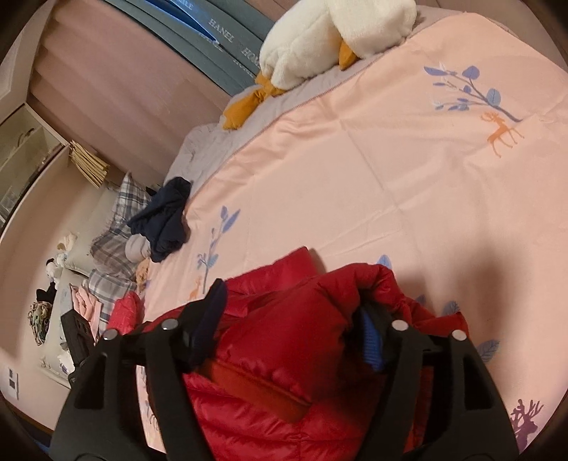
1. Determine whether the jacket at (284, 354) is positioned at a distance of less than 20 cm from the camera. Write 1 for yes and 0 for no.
1
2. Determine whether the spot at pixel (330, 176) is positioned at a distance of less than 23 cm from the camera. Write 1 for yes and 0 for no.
0
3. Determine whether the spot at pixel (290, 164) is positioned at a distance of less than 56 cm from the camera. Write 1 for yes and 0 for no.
1
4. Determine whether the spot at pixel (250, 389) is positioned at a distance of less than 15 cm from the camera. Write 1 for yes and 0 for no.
1
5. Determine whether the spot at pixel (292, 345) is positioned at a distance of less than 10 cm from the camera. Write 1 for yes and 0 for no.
1
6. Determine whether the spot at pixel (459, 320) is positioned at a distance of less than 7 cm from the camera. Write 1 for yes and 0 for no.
0
